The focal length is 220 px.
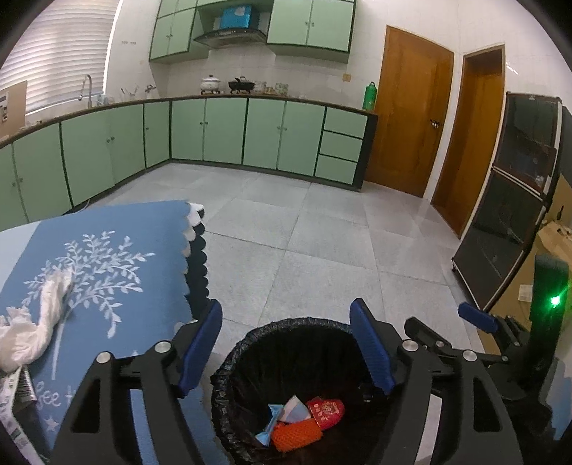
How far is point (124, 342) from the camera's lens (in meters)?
0.127

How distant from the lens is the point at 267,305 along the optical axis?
80.6 cm

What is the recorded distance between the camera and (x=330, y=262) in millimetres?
1074

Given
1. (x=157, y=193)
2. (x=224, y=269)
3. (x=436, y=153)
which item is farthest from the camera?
(x=436, y=153)

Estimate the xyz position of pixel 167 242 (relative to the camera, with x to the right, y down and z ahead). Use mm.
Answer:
(-146, 11, 246)

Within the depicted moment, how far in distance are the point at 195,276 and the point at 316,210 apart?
3.928 ft

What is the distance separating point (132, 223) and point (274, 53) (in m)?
2.558

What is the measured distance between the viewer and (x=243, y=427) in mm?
275

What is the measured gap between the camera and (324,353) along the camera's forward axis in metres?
0.437

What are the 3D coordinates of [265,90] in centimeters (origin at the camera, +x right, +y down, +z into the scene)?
(-19.8, -137.2, 182.5)

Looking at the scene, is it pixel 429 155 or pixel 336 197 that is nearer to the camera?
pixel 336 197

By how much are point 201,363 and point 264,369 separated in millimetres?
407

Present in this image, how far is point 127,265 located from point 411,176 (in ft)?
9.058

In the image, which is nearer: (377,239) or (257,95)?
(377,239)

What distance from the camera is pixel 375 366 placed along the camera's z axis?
0.239 feet

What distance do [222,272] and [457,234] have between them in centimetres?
198.2

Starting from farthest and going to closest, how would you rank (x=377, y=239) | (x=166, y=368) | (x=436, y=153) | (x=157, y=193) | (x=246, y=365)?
(x=436, y=153)
(x=157, y=193)
(x=377, y=239)
(x=246, y=365)
(x=166, y=368)

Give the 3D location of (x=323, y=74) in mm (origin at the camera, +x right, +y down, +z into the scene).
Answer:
(399, -1712, 1937)

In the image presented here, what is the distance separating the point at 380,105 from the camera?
1977mm

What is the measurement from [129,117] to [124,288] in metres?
2.052

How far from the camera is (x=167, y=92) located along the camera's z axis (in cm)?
227.3

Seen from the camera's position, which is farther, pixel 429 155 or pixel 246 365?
pixel 429 155

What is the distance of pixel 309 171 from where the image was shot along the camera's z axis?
6.618 feet
